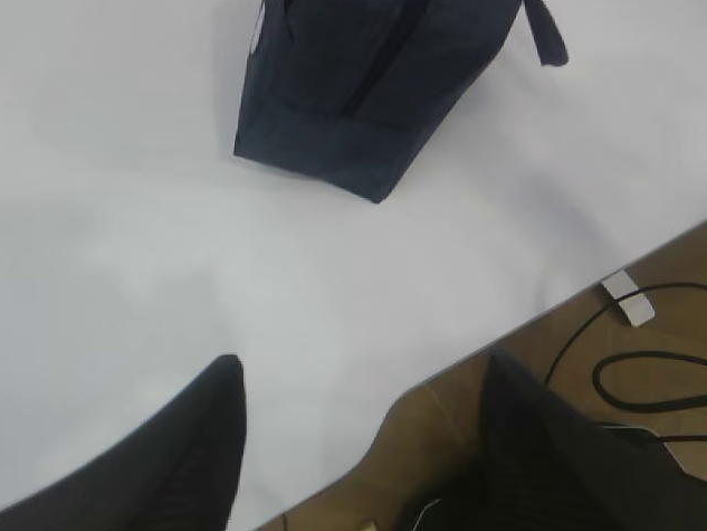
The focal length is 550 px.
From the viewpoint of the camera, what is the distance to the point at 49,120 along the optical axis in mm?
444

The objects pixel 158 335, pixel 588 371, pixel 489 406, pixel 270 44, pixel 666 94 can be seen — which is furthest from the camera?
pixel 588 371

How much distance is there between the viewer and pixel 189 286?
15.42 inches

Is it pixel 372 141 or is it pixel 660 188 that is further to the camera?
pixel 660 188

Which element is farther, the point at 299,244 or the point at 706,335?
the point at 706,335

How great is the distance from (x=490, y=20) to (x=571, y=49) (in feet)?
0.83

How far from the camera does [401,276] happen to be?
401mm

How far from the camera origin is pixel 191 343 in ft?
1.23

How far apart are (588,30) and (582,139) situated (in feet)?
0.41

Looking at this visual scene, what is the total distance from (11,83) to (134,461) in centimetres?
49.0

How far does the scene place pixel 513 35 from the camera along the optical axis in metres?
0.50

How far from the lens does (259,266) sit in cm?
40.0

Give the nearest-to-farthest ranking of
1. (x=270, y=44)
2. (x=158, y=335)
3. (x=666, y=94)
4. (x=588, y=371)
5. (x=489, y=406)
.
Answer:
(x=489, y=406) < (x=270, y=44) < (x=158, y=335) < (x=666, y=94) < (x=588, y=371)

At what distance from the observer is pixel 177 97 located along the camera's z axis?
1.506ft

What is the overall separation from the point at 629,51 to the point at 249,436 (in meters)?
0.46

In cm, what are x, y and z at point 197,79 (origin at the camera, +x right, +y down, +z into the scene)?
(-13.4, -15.9, 46.8)

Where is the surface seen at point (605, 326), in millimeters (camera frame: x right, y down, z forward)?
(525, 127, 1157)

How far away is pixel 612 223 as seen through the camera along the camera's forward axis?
426 millimetres

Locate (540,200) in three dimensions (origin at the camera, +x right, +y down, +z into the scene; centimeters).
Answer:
(14.6, -5.1, 43.2)

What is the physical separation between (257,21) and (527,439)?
478 millimetres

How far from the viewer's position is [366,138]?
14.05 inches

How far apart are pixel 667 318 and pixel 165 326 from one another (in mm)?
1123

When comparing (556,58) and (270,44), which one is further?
(556,58)
